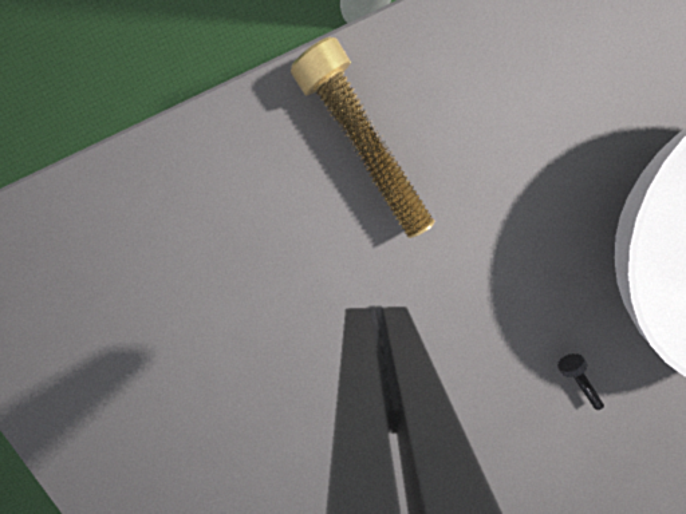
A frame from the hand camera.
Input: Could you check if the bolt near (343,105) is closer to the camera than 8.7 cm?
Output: no
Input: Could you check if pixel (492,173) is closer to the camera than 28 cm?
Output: yes
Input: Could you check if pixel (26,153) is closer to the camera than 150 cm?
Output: yes
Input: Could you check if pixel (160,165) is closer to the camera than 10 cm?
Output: no
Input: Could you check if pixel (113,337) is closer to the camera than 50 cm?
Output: yes
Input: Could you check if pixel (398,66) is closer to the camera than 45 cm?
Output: yes
